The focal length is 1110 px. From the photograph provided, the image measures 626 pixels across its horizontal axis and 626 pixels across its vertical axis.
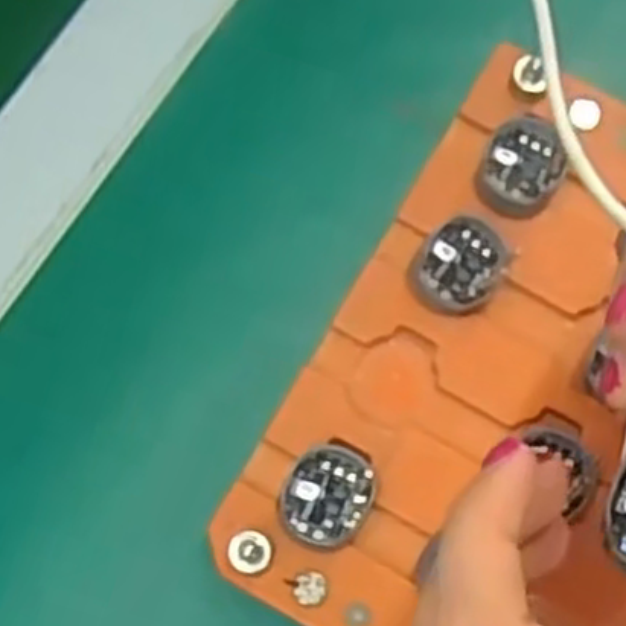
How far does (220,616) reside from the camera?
0.331 m

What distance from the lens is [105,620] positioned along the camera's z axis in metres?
0.328

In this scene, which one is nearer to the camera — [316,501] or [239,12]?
[316,501]

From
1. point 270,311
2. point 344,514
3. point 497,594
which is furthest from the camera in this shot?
point 270,311

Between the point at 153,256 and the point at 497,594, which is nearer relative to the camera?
the point at 497,594

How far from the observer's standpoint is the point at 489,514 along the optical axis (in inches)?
7.78

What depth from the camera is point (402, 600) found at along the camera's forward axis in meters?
0.315

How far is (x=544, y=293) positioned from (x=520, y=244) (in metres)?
0.017

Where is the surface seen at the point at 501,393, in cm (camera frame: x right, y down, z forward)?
(5.7, 2.4, 33.3)

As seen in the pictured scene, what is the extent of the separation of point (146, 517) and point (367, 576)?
0.072 m

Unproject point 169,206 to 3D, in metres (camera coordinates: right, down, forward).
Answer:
(-0.046, -0.034, 0.361)

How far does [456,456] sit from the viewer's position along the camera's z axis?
327mm

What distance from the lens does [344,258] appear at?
0.357 metres

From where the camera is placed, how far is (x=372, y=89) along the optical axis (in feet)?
1.235

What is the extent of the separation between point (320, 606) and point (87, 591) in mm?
72

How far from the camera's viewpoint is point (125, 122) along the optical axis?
0.367m

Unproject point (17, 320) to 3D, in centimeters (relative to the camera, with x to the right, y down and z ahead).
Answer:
(-9.3, 0.3, 35.2)

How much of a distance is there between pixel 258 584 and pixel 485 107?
0.164 m

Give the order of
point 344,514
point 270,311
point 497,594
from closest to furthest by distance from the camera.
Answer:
point 497,594 → point 344,514 → point 270,311

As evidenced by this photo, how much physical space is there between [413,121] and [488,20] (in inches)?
1.64

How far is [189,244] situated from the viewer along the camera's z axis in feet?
1.176

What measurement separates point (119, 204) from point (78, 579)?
11.9 centimetres

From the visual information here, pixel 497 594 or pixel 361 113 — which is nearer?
pixel 497 594
